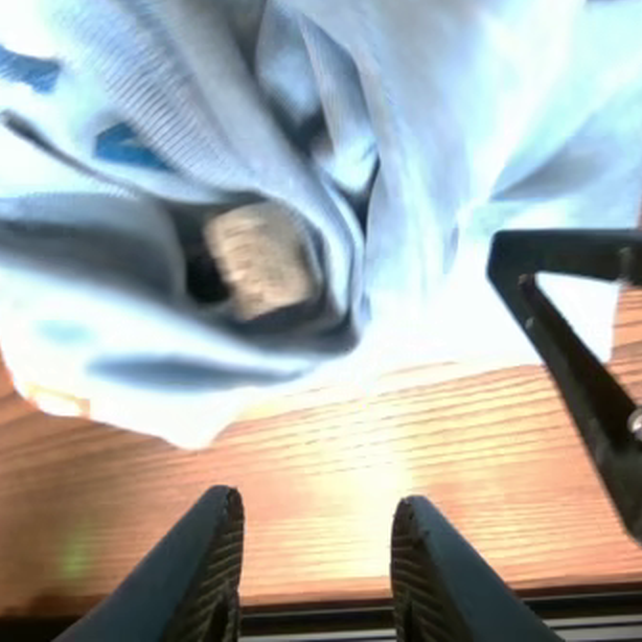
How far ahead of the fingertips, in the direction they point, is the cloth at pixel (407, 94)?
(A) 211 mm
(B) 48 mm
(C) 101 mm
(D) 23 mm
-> C
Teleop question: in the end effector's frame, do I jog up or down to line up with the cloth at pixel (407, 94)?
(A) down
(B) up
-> B
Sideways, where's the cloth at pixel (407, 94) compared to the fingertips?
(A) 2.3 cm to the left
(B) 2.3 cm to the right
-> B
